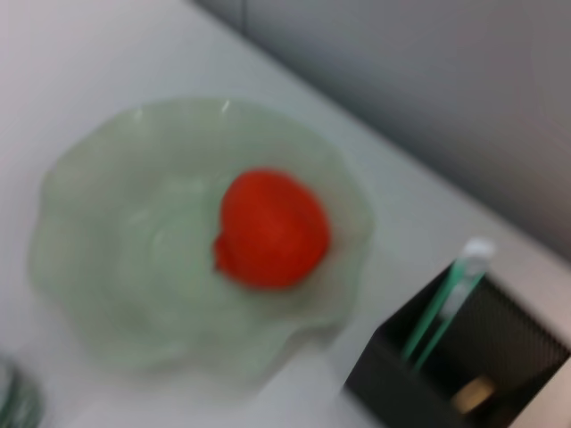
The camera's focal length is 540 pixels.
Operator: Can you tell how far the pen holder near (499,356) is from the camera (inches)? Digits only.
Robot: 12.5
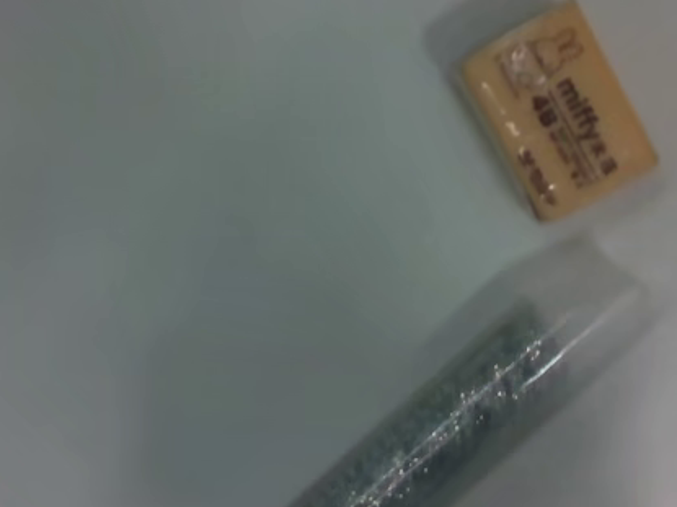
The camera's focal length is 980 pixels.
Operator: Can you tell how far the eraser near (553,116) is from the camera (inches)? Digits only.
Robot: 6.5
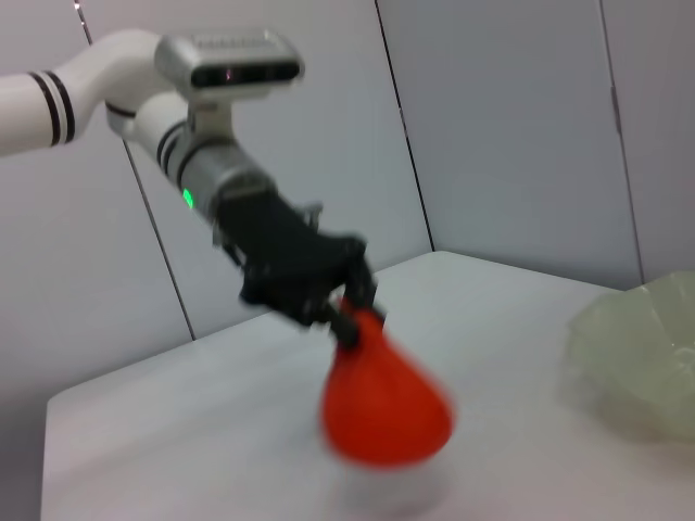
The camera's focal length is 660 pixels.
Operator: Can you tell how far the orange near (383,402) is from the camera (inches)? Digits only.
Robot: 15.2
